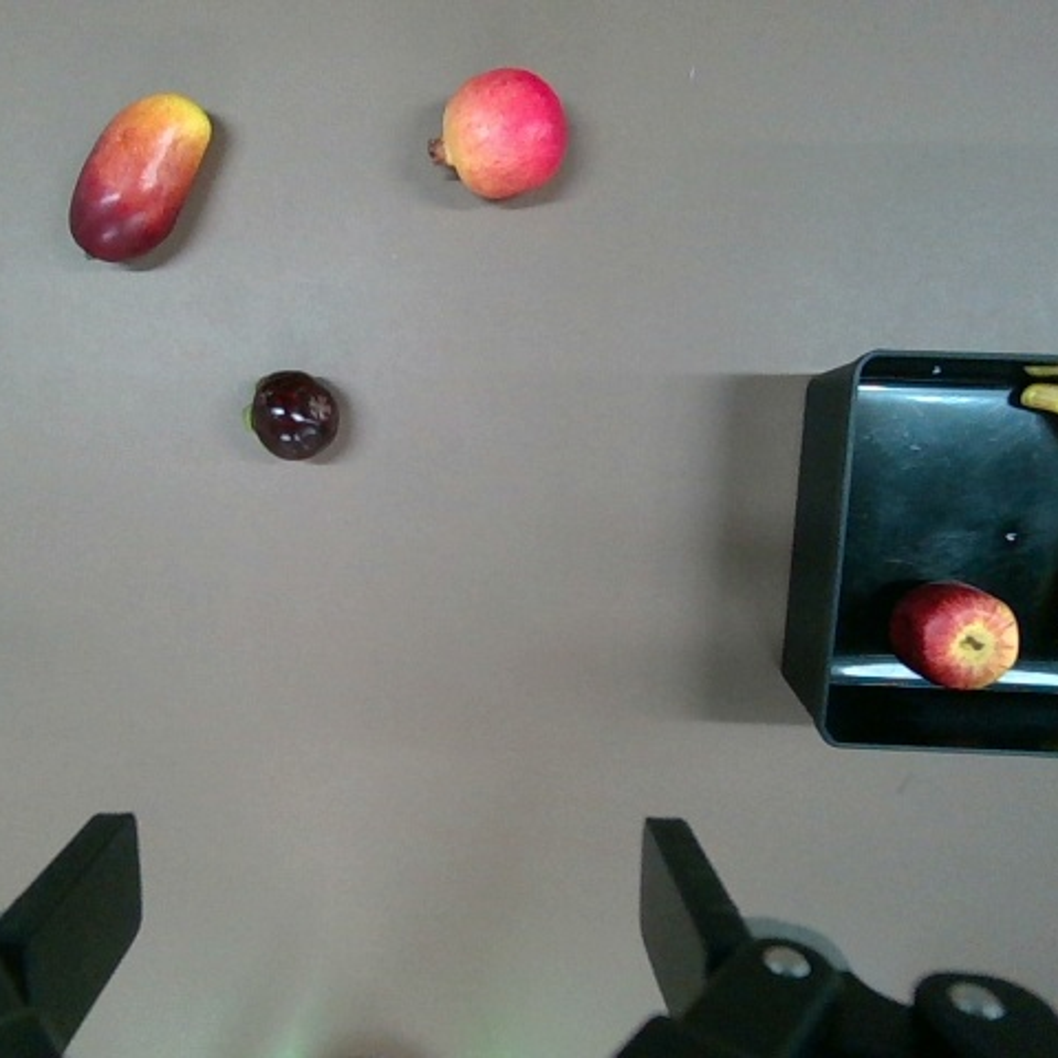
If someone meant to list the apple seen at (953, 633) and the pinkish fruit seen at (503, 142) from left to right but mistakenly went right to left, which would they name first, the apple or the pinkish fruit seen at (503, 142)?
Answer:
The apple
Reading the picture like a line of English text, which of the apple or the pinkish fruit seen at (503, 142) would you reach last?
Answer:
The apple
